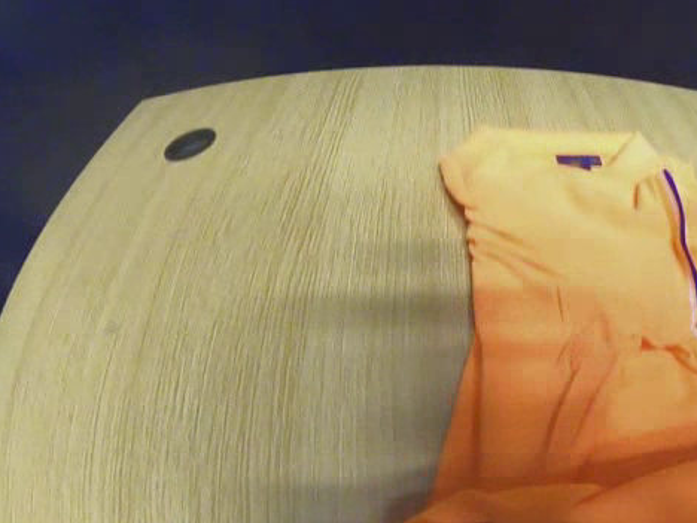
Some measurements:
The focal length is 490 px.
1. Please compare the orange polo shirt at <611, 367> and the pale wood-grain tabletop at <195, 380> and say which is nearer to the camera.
orange polo shirt
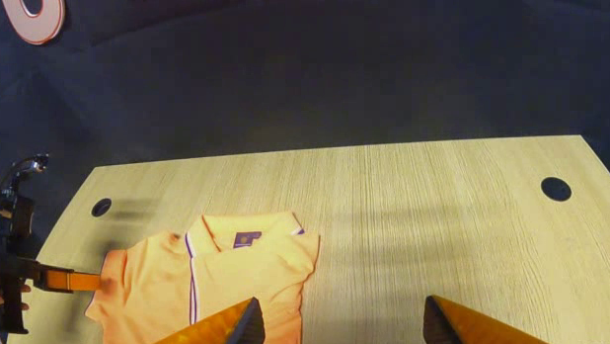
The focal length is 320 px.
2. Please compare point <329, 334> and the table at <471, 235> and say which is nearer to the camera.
point <329, 334>
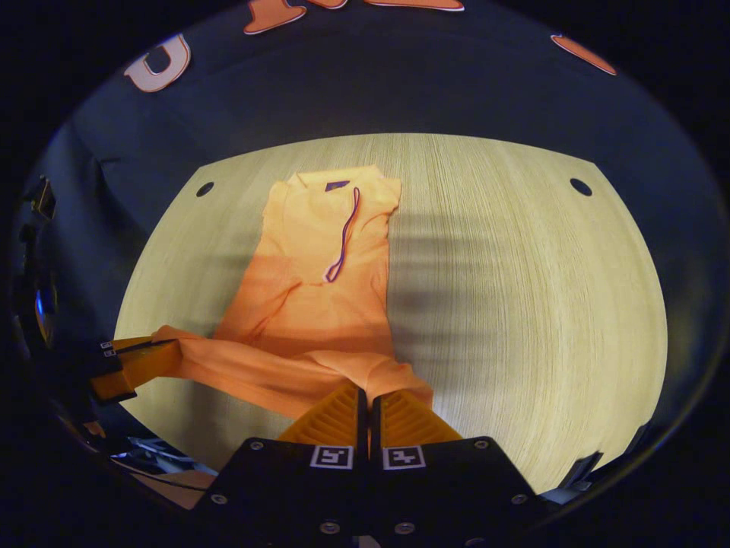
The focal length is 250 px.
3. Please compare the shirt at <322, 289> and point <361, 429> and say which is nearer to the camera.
point <361, 429>
